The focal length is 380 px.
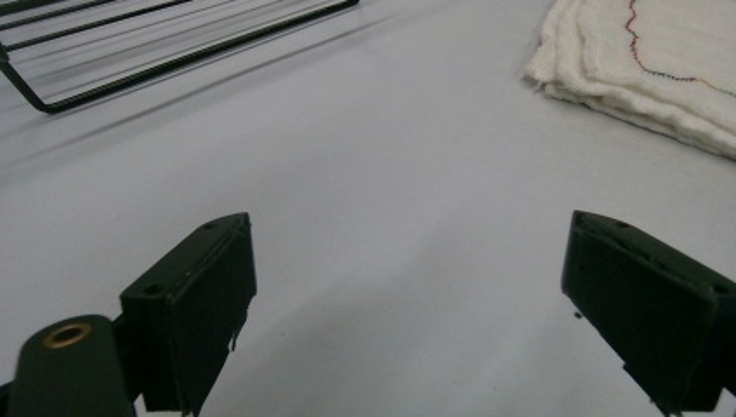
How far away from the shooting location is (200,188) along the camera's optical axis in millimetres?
163

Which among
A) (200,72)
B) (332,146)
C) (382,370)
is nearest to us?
(382,370)

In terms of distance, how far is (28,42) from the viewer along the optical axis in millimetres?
209

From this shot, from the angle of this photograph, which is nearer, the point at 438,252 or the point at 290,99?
the point at 438,252

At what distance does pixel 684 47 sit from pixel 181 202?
11.51 inches

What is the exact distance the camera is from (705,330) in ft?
0.20

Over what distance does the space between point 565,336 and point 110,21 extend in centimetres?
29.6

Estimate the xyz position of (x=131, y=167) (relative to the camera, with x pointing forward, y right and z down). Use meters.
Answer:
(0.167, -0.106, -0.018)

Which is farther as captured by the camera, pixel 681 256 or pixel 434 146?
pixel 434 146

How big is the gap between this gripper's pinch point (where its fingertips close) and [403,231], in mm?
44

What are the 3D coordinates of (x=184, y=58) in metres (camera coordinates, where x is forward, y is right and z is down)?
(0.213, -0.105, -0.086)

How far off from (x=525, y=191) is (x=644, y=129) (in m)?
0.09

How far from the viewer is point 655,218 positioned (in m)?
0.17

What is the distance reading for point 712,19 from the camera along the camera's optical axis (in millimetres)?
245

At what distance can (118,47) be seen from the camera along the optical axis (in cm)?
21.6

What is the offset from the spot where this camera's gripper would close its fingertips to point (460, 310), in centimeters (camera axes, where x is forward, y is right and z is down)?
(2.5, 2.4, 3.0)

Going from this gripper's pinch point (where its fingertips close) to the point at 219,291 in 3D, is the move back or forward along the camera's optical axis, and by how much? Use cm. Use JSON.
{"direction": "back", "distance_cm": 3.9}

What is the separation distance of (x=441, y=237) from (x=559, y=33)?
0.17 meters

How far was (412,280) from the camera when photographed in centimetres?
14.4

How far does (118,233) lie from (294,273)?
0.237 feet

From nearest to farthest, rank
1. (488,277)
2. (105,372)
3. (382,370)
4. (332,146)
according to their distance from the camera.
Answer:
(105,372) → (382,370) → (488,277) → (332,146)

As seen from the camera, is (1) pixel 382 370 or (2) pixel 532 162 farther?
(2) pixel 532 162

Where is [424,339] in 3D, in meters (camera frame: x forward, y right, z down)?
(0.132, 0.020, 0.046)

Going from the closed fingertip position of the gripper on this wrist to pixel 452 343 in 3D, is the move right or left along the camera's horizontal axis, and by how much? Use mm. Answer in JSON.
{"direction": "right", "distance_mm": 20}

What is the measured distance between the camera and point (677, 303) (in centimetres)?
6.5

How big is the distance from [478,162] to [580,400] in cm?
10.5

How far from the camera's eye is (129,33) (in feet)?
0.74
